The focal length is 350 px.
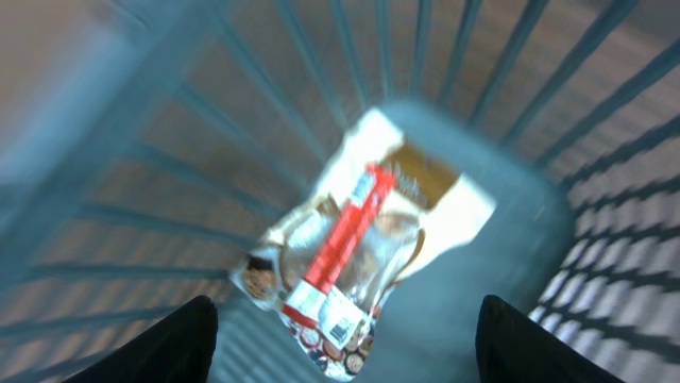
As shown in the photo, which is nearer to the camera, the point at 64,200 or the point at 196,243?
the point at 64,200

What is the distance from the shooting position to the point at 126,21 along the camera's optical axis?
14.2 centimetres

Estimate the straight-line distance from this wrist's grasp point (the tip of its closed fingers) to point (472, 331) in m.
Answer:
0.035

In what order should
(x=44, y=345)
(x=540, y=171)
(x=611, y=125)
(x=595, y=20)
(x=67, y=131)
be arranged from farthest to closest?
(x=540, y=171) → (x=611, y=125) → (x=44, y=345) → (x=595, y=20) → (x=67, y=131)

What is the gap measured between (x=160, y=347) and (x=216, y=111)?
160mm

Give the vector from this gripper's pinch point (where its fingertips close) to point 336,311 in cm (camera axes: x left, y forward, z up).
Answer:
(0.3, 21.2, -7.2)

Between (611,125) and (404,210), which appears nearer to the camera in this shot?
(611,125)

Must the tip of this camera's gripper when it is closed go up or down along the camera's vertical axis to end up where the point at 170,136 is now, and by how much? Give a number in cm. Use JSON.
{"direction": "up", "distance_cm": 6.4}

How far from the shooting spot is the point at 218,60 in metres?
0.182

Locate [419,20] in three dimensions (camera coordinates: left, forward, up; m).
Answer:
(-0.057, 0.253, 0.127)

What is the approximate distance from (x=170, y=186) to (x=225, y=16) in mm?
102

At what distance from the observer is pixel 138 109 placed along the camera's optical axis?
0.161 metres

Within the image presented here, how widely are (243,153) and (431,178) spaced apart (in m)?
0.189

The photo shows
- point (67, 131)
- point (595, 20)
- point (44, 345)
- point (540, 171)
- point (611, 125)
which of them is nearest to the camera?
point (67, 131)

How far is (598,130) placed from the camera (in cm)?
23.1

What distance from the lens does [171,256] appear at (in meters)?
0.245

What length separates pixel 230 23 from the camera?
17.5 cm

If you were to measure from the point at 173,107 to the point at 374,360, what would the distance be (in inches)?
10.95

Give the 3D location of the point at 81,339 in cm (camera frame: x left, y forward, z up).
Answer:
(16.5, 21.7, -9.4)

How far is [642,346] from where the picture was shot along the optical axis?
0.592 feet

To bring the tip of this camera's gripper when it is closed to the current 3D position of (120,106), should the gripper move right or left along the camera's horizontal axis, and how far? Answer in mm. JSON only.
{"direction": "left", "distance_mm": 99}

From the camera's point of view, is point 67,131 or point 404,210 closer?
point 67,131

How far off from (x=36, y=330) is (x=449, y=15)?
0.313 meters

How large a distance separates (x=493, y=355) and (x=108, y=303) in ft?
0.773

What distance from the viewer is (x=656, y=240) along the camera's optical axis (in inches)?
8.21

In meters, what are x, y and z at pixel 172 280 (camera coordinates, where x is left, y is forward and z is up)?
(0.128, 0.261, -0.067)

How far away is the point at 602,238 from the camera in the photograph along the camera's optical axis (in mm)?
262
